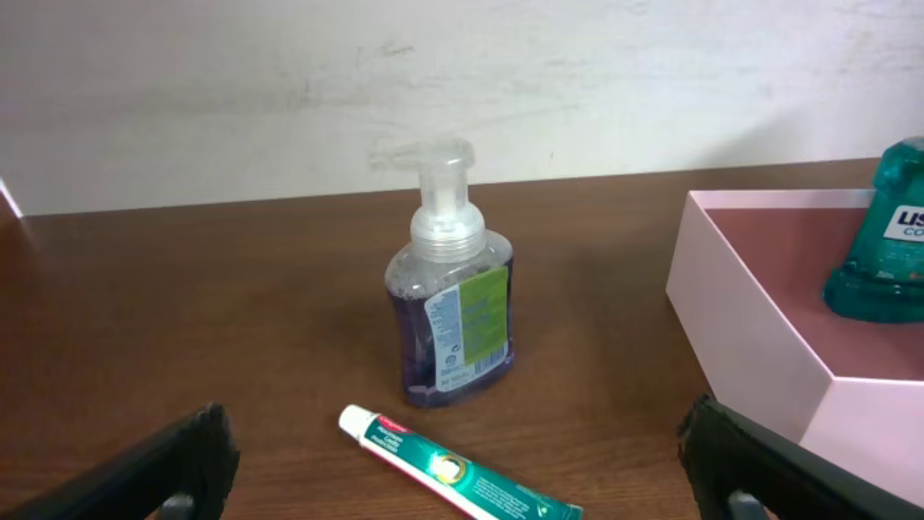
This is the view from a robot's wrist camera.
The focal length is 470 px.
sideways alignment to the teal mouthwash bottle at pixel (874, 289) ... 28.8 cm to the right
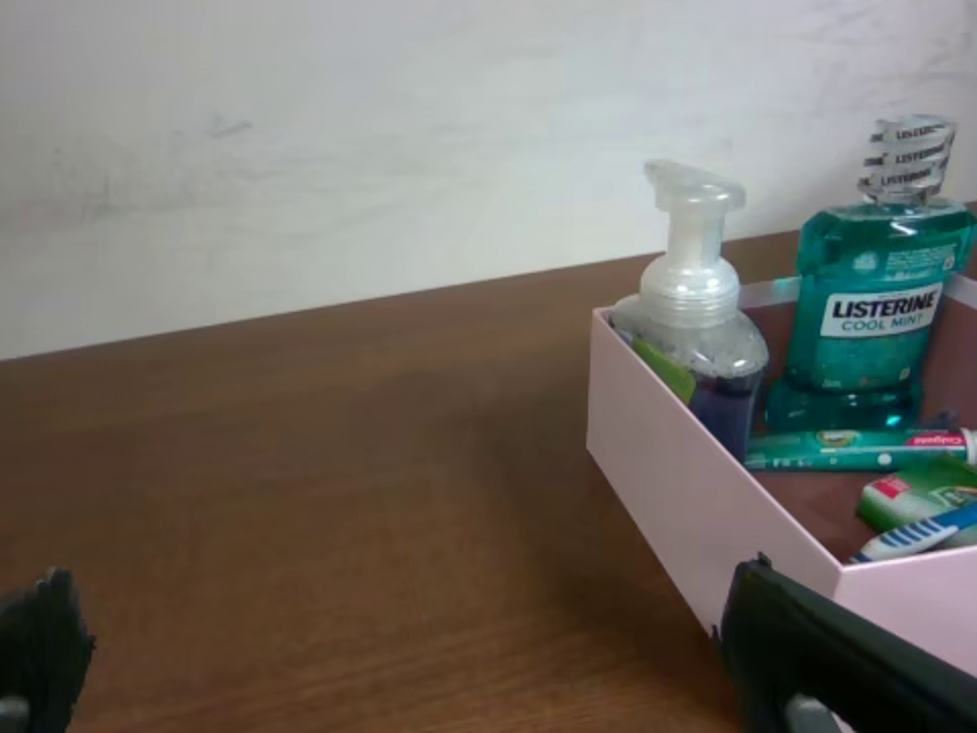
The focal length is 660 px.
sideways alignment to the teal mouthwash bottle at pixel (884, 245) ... 22.6 cm to the right
